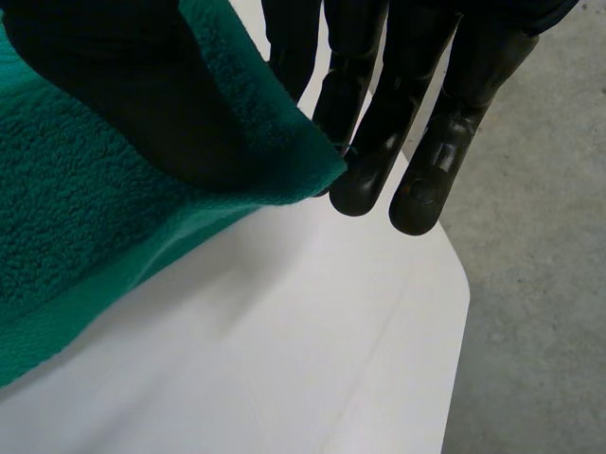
Is the surface at (551, 204) or is the surface at (504, 327) the farther one from the camera?
Probably the surface at (504, 327).
Can you tell me which is farther away, the surface at (589, 243) or the surface at (544, 402)?
That would be the surface at (544, 402).
Give me the depth of the surface at (554, 182).
The depth is 50.1 centimeters.
Could you check if the surface at (533, 146) is closer to the camera than 60 centimeters? (yes/no)
yes
Estimate the distance from the camera to the surface at (472, 234).
57.9 centimeters.
Please give distance of the surface at (544, 402) from the surface at (551, 204).
Around 35.1 centimeters.
